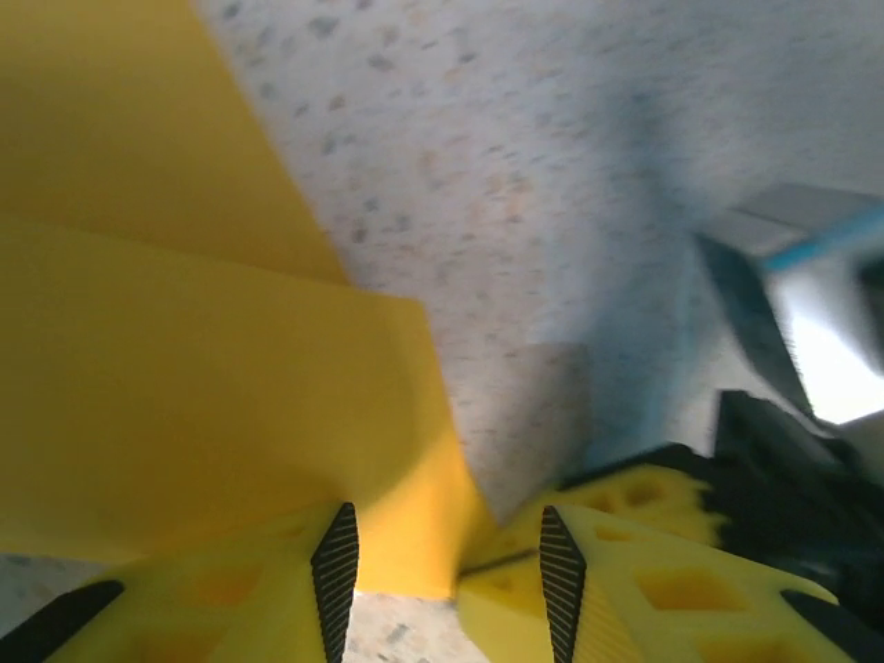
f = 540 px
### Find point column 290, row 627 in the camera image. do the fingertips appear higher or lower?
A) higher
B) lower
A

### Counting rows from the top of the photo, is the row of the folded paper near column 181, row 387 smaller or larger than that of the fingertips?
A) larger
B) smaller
B

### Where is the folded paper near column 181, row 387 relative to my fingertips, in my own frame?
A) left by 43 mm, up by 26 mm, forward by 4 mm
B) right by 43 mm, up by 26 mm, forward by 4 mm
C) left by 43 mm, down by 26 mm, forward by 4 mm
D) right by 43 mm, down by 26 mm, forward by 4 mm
A

